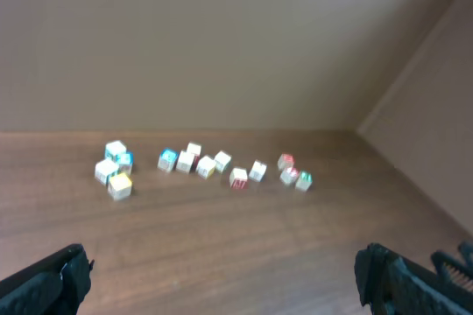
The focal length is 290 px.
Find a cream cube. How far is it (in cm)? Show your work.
Position in the image: (106, 166)
Opposite edges: (97, 178), (113, 162)
Size in the image = √((113 − 97)² + (178 − 162)²) = 23 px
True size ≈ 4.0 cm
Distance from the camera = focal length × true size ÷ size in the image = 290 × 4.0 ÷ 23 = 50.4 cm
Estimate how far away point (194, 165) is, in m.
0.639
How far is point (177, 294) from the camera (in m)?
0.420
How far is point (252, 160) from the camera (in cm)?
73.1
